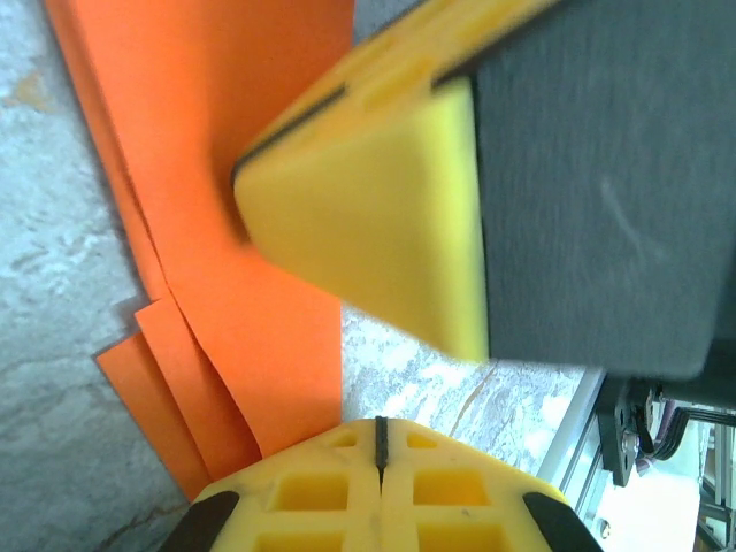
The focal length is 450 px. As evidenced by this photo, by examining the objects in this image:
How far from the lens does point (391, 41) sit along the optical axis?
69 mm

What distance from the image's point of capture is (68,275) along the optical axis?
57 millimetres

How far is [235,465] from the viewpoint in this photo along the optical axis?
0.075 metres

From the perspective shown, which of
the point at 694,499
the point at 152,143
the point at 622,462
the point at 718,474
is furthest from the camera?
the point at 718,474

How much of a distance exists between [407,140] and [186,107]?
38 millimetres

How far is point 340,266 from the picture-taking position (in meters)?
0.061

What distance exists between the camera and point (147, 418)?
0.212ft

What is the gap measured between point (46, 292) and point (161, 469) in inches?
1.21

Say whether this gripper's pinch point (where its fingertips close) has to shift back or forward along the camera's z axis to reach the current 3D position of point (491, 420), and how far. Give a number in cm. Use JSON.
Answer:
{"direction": "forward", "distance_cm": 5.7}

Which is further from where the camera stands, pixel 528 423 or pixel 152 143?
pixel 528 423

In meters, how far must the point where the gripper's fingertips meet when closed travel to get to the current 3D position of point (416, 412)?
0.026

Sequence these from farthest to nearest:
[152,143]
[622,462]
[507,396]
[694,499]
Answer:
[694,499]
[622,462]
[507,396]
[152,143]

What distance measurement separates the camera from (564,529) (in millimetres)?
54

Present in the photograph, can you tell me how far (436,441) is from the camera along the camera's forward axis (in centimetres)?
7.8

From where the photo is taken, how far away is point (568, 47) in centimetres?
3.9

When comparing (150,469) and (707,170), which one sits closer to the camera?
(707,170)

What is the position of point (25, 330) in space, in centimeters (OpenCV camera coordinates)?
(-4.2, 0.7, 5.4)

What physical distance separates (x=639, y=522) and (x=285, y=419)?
0.383m

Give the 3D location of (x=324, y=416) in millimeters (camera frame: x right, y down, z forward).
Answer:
(-9, 27, 87)

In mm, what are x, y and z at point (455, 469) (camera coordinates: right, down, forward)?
(13, 30, 69)

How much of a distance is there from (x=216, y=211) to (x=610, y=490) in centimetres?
30.1

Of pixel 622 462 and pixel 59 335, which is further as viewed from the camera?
pixel 622 462

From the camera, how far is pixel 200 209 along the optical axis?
0.220 feet

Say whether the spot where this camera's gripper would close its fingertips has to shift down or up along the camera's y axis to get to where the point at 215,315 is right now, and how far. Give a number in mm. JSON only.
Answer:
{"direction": "up", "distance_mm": 29}

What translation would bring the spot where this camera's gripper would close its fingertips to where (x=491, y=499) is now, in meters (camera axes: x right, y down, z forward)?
(0.015, -0.005, -0.032)
